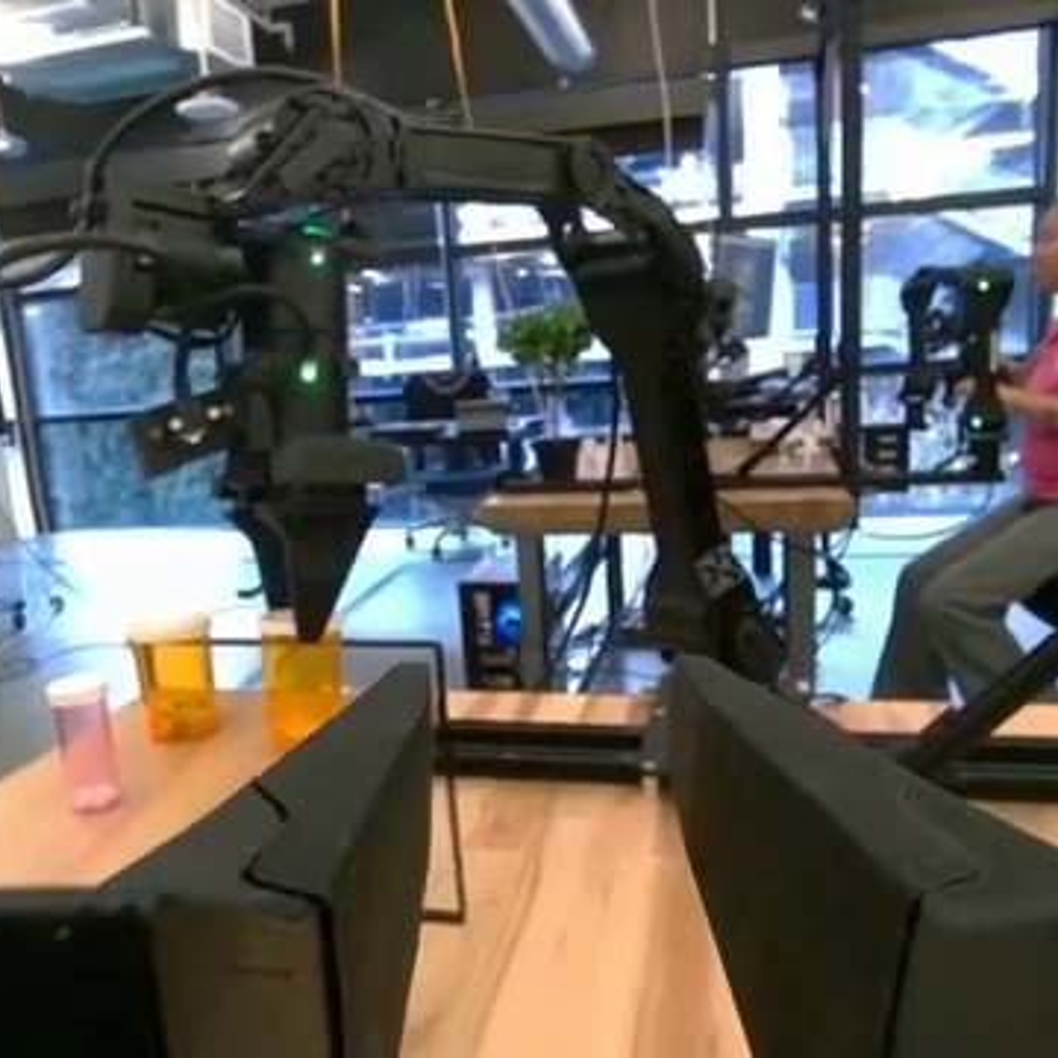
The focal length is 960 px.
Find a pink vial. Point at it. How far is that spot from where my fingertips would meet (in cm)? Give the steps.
Where the fingertips would meet: pixel (547, 704), depth ≈ 11.0 cm
Pink vial: pixel (80, 692), depth ≈ 44.1 cm
Ahead = object depth - fingertip depth = 44.1 - 11.0 = 33.1 cm
Right of the fingertips ≈ -18.6 cm
Down from the fingertips ≈ 5.2 cm
Straight-line distance = √(ahead² + right² + down²) = √(33.1² + (-18.6)² + 5.2²) = 38.3 cm
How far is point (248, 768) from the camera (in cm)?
48.5
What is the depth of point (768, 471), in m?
2.148
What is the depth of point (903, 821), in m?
0.067
